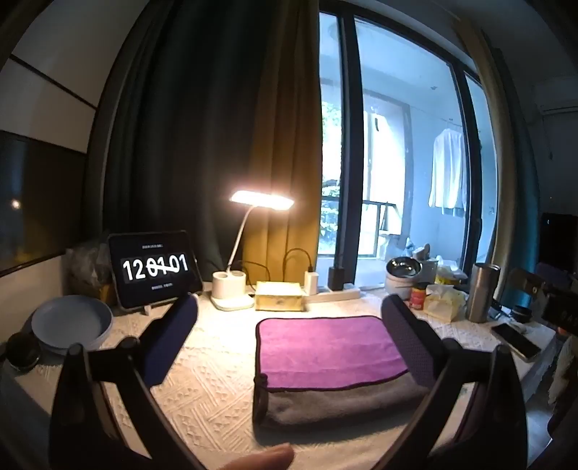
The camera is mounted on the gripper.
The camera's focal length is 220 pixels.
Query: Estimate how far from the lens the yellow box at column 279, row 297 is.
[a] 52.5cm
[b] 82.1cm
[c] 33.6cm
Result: a
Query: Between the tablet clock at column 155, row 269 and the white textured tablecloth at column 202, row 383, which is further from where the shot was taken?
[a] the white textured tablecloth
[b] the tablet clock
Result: b
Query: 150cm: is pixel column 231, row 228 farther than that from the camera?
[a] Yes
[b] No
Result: b
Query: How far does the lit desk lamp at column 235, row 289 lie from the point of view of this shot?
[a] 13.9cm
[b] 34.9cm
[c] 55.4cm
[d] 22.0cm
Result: c
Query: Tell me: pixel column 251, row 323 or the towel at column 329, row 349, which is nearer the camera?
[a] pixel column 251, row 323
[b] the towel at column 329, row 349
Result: b
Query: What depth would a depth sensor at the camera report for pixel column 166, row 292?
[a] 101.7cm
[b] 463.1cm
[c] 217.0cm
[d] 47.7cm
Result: d
